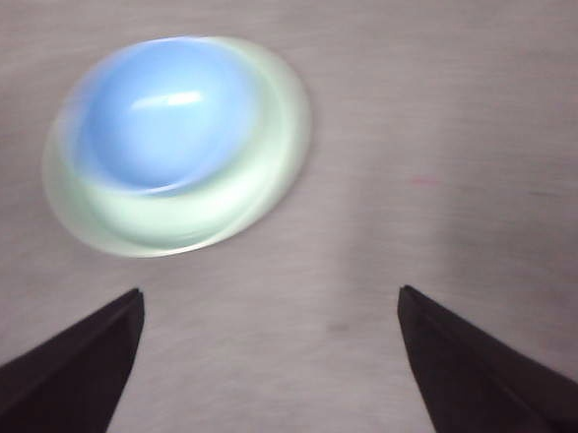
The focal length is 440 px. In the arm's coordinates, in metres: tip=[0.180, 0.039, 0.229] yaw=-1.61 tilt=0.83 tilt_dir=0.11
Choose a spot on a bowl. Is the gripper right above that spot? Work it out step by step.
Bowl: at (169, 123)
Spot straight below the gripper: (315, 368)
Gap right in the picture ≈ -0.122 m
Gap up in the picture ≈ 0.203 m
Picture right, in the arm's axes = (cos(yaw), sin(yaw)) = (cos(-1.61), sin(-1.61)) = (-0.039, -0.999)
Picture up, in the arm's axes = (-sin(yaw), cos(yaw)) = (0.999, -0.039)
Move = gap right × picture right + gap up × picture up = -0.122 × (-0.039, -0.999) + 0.203 × (0.999, -0.039) = (0.208, 0.114) m
New position = tip + move = (0.180, 0.039) + (0.208, 0.114) = (0.388, 0.153) m
Length of the move = √(0.208² + 0.114²) = 0.237 m
Lined up (within 0.02 m)? 0.237 ≥ 0.02, so no
